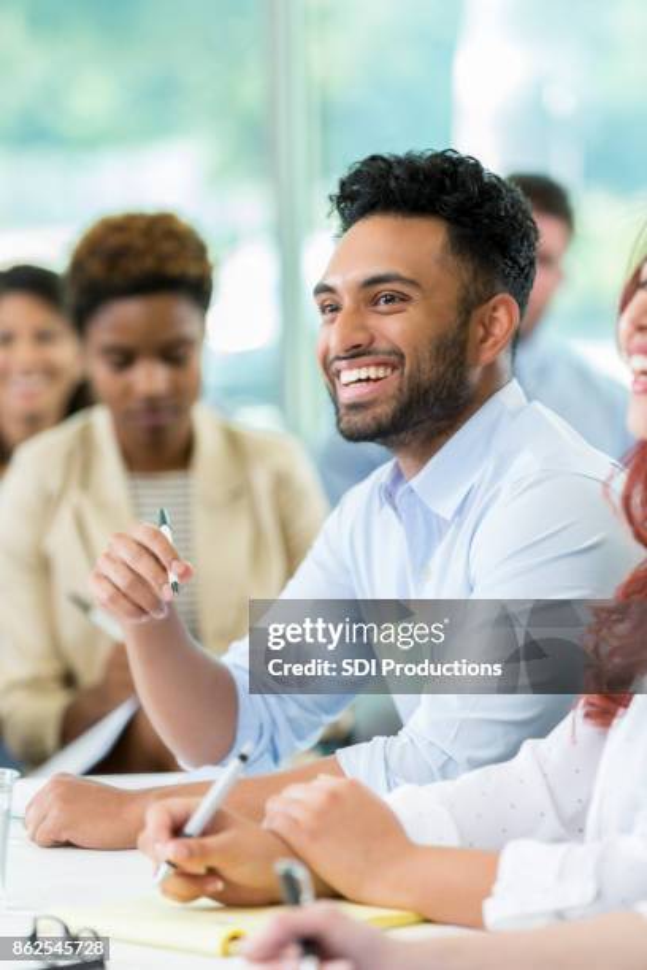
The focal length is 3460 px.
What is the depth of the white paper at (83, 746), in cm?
419.9
